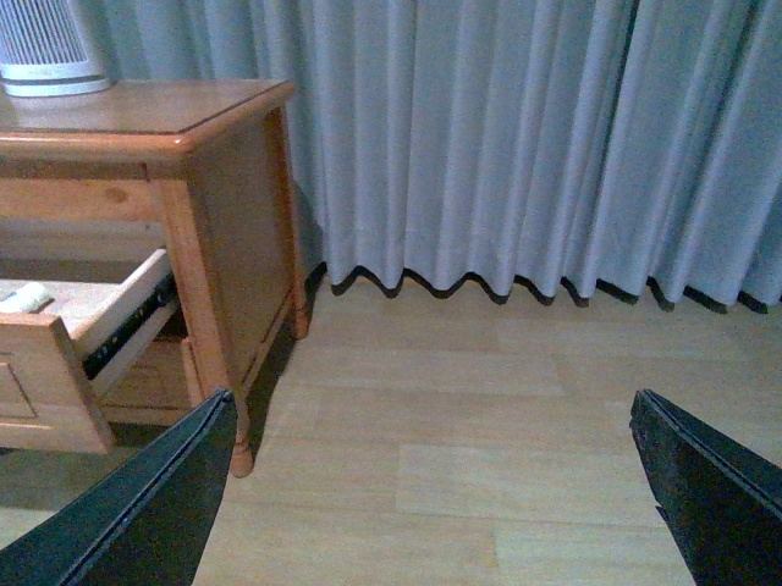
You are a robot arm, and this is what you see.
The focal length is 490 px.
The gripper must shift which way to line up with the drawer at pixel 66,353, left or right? left
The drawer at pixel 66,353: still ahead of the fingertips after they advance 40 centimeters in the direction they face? no
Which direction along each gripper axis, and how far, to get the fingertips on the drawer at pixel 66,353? 25.8 centimeters left, 15.2 centimeters down, 22.3 centimeters forward
